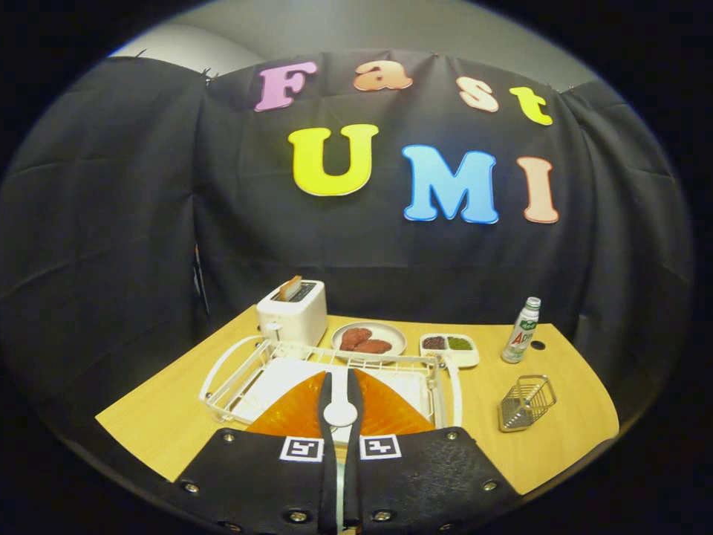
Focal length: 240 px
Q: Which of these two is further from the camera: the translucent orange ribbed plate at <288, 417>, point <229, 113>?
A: Of the translucent orange ribbed plate at <288, 417> and point <229, 113>, the camera is farther from point <229, 113>.
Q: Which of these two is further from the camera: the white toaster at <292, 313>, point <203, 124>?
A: Of the white toaster at <292, 313> and point <203, 124>, the camera is farther from point <203, 124>.
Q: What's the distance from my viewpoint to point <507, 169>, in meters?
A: Measured from the camera, point <507, 169> is 0.72 meters away.
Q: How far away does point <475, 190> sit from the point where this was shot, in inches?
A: The distance between the lens and point <475, 190> is 30 inches.
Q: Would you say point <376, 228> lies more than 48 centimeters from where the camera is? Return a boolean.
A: true
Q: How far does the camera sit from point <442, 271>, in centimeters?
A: In camera coordinates, point <442, 271> has a depth of 81 centimeters.
